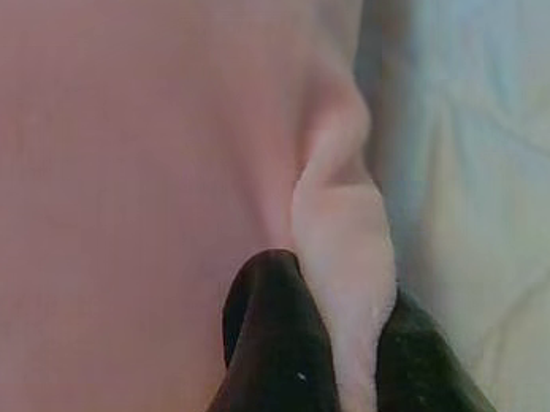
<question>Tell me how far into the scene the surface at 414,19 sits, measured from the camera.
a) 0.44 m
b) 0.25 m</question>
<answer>b</answer>
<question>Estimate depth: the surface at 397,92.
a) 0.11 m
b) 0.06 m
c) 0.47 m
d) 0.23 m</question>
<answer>d</answer>
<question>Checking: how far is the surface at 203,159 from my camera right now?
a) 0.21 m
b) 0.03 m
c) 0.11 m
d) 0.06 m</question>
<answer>c</answer>
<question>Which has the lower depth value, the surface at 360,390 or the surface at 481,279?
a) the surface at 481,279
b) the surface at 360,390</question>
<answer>b</answer>
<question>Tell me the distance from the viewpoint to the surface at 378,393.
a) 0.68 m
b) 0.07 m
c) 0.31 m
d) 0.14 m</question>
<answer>b</answer>
